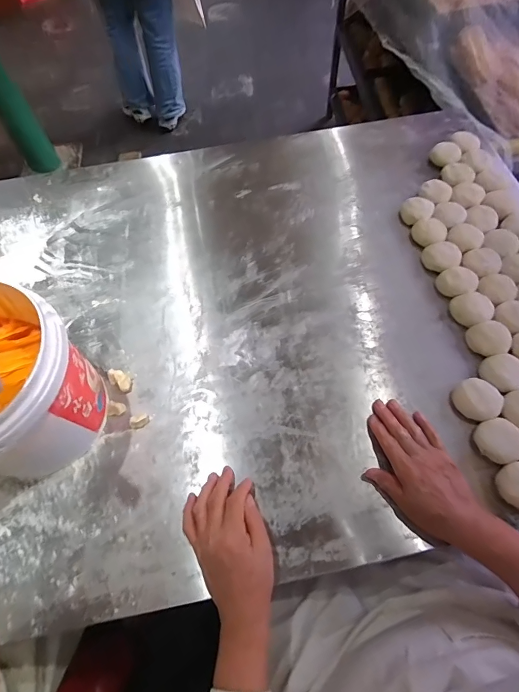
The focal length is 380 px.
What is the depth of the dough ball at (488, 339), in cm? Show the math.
Edges: (465, 339), (512, 339)
True size ≈ 7.1 cm
Size in pixels = 512 − 465 = 47 px
Distance = focal length × true size / size in pixels = 380 × 7.1 / 47 = 57.4 cm
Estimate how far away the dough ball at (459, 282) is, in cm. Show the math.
Edges: (435, 282), (479, 282)
True size ≈ 7.1 cm
Size in pixels = 479 − 435 = 44 px
Distance = focal length × true size / size in pixels = 380 × 7.1 / 44 = 61.3 cm
